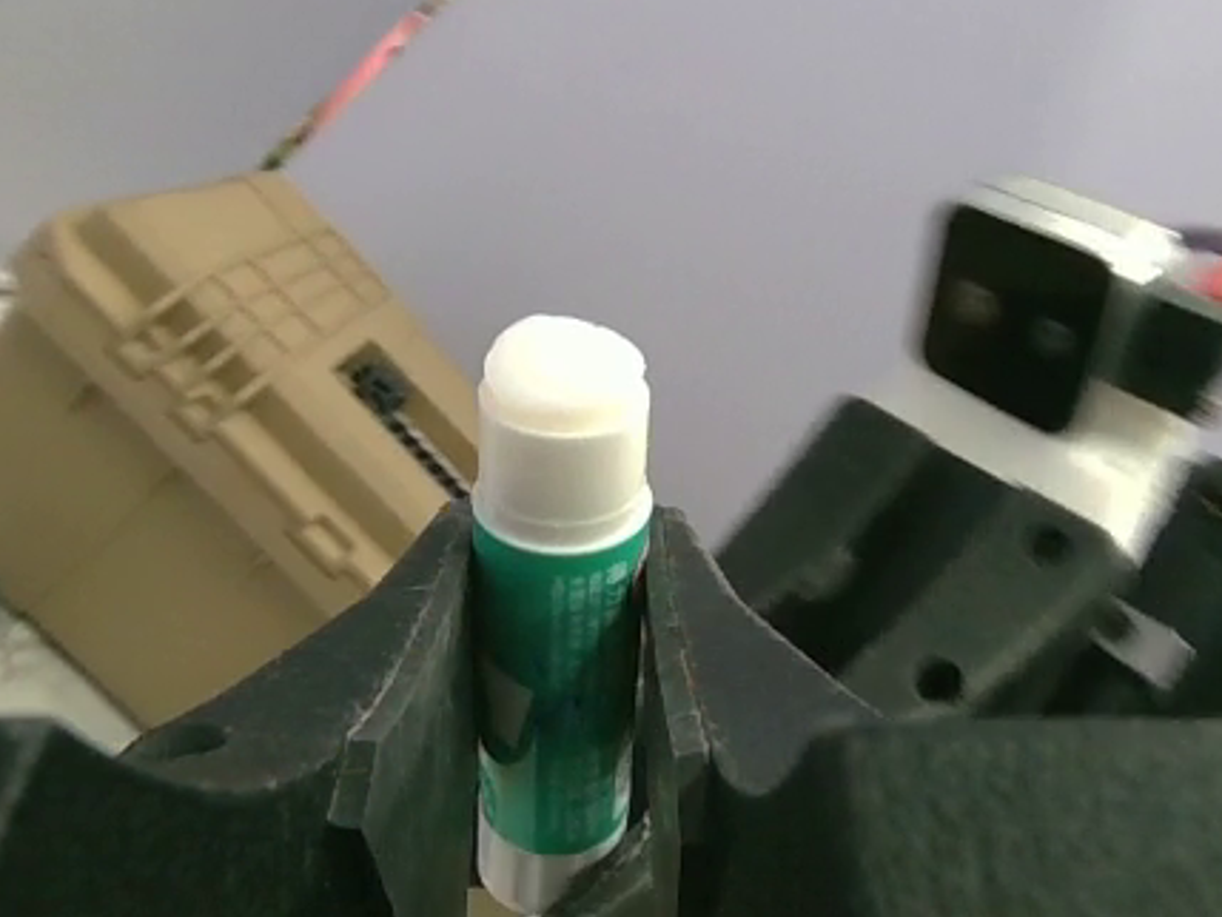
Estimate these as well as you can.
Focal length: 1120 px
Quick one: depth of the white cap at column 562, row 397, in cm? 11.1 centimeters
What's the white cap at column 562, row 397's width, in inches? 0.7 inches
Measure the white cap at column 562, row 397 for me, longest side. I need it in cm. 2.5 centimeters
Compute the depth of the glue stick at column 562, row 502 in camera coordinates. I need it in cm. 11.5 centimeters
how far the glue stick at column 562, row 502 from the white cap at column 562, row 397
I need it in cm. 1.2 centimeters
